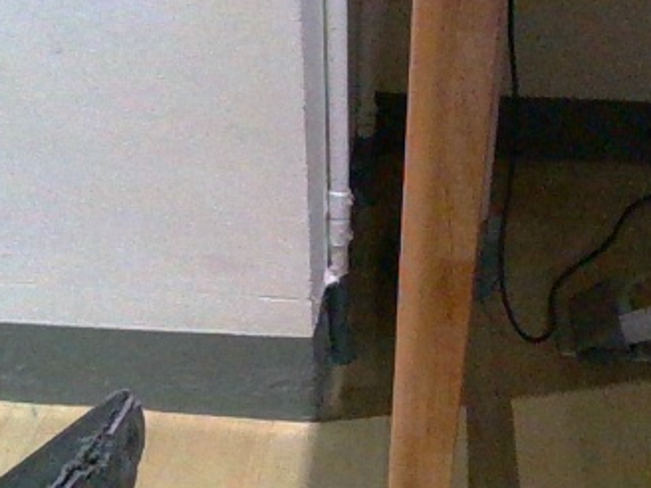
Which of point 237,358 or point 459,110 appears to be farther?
point 237,358

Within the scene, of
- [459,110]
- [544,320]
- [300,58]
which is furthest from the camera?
[544,320]

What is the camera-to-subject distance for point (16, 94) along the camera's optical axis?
2.245 feet

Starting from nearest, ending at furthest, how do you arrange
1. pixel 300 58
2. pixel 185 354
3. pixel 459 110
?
pixel 459 110
pixel 300 58
pixel 185 354

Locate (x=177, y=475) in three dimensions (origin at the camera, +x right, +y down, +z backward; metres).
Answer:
(-0.148, 0.234, -0.808)

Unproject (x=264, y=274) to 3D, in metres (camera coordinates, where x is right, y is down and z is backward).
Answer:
(-0.056, 0.029, -0.755)

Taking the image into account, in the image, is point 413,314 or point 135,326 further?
point 135,326

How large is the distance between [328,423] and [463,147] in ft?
1.849

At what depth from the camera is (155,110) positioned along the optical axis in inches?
26.91

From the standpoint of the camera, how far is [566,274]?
3.641 ft

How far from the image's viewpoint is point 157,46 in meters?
0.655

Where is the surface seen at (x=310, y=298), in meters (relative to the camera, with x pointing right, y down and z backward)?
(-0.013, 0.053, -0.766)

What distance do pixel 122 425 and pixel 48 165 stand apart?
66.5cm

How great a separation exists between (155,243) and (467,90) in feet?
1.530

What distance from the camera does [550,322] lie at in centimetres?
101.5

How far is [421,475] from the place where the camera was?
46.5cm

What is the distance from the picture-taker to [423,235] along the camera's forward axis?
0.380 metres

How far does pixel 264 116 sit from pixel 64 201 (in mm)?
203

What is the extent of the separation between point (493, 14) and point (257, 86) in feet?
1.221

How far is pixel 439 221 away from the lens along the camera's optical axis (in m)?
0.375

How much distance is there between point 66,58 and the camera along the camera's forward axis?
66.5 cm

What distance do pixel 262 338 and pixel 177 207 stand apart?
0.158 meters

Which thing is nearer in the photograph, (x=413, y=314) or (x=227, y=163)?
(x=413, y=314)
